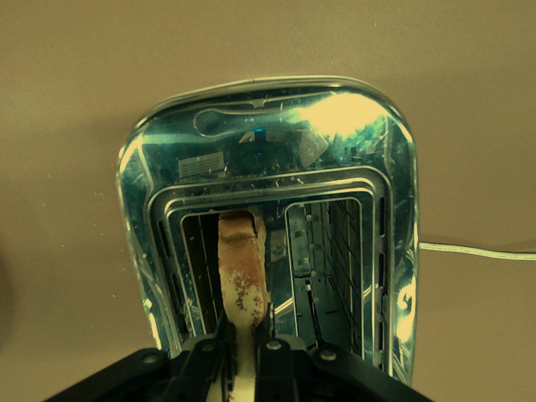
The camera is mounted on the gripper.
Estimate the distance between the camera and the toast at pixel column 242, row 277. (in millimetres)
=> 135 millimeters
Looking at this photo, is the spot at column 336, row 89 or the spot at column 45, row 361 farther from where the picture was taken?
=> the spot at column 45, row 361
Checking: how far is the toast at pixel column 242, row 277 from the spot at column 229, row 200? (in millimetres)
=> 38 millimeters
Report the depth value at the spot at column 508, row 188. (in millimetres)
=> 344 millimeters
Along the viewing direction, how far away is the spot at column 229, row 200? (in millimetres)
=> 154 millimeters
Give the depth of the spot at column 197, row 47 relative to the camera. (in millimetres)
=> 299 millimeters
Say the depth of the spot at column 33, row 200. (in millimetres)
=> 347 millimeters
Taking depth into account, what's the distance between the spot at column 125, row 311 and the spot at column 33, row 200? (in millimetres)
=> 163 millimeters
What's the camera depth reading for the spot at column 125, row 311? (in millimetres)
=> 393 millimeters
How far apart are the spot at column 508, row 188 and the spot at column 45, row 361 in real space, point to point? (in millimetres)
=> 595 millimeters
